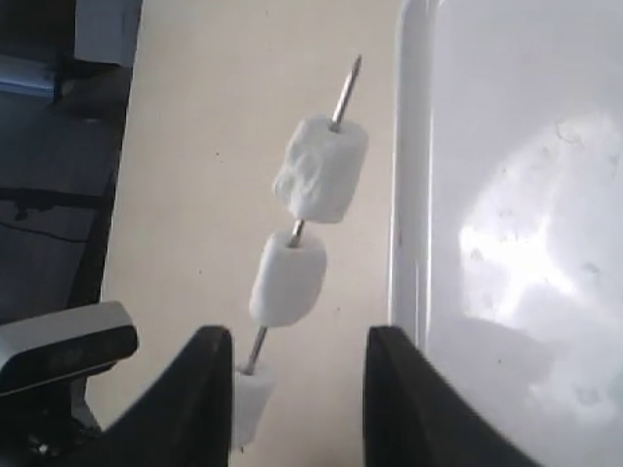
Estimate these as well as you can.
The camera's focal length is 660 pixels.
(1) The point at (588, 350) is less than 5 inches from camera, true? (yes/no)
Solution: no
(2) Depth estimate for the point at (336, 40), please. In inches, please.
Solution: Looks like 16.1 inches.
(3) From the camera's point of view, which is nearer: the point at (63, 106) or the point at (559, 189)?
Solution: I'd say the point at (559, 189).
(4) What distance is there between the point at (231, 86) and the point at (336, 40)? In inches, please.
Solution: It comes to 7.5 inches.
